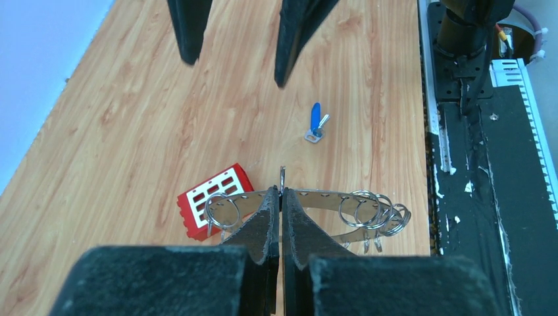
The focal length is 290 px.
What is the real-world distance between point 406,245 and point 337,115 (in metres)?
0.20

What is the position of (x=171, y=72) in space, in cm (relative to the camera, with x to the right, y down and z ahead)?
(-22.0, -17.3, 55.2)

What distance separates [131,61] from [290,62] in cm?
55.7

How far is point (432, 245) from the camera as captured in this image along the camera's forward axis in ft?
1.07

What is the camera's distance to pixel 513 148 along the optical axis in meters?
0.35

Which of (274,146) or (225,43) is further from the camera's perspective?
(225,43)

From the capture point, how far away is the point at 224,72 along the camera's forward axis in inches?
20.48

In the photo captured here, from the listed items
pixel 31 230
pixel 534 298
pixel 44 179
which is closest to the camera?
pixel 534 298

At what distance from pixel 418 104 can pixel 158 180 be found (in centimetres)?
41.0

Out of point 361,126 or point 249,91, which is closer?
point 361,126

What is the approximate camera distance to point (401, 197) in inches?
14.03

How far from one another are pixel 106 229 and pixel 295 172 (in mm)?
301

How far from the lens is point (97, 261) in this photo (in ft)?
0.11

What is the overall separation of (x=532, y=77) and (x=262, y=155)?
15.42 inches

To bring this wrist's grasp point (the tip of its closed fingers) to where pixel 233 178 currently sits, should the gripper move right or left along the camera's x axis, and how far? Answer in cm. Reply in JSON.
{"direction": "left", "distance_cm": 6.7}

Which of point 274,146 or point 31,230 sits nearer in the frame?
point 274,146

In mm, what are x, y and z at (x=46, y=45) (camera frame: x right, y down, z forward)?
(-499, -243, 590)

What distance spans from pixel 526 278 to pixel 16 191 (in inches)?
30.09

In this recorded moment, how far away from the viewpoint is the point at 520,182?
0.33m

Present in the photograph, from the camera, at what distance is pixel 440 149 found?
37.4 centimetres

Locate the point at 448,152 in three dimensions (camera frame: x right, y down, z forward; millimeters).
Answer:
(214, -11, 368)

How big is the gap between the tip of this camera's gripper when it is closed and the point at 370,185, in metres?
0.25

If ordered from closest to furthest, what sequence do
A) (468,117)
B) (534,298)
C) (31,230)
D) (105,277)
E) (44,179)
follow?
(105,277), (534,298), (468,117), (31,230), (44,179)

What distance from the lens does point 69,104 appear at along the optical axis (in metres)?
0.58

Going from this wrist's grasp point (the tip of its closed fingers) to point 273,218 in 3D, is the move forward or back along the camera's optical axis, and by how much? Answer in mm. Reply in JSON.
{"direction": "back", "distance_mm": 47}

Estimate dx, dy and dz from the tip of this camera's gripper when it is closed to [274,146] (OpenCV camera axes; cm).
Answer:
(-1.4, -3.9, 27.9)

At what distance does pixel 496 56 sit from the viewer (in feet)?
1.38
